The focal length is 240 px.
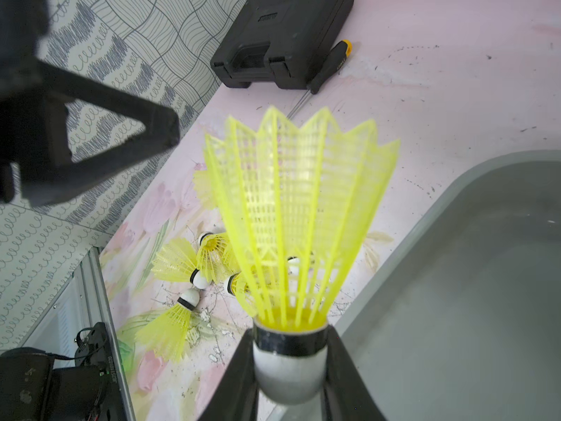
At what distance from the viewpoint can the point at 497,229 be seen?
0.195 metres

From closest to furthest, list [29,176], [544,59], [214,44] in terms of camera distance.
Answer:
[29,176]
[544,59]
[214,44]

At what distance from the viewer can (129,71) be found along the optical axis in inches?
18.72

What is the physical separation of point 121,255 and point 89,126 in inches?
9.84

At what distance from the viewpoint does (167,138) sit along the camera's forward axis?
114 mm

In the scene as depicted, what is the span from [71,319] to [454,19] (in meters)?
0.818

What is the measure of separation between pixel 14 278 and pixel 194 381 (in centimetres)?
50.1

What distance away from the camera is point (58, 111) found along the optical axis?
4.63 inches

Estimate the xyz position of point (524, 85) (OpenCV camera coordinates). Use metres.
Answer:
(0.246, -0.118, 0.228)

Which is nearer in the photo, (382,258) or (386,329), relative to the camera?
(386,329)

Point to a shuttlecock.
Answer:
[298, 218]

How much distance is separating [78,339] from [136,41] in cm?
52.3

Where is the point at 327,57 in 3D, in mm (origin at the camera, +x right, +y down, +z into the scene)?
(73, -221, 359)

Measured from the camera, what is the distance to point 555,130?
0.665ft

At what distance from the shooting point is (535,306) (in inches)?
6.73

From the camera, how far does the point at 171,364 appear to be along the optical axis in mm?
329

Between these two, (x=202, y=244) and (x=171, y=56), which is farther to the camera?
(x=171, y=56)

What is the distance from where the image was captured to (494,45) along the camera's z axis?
25.7cm
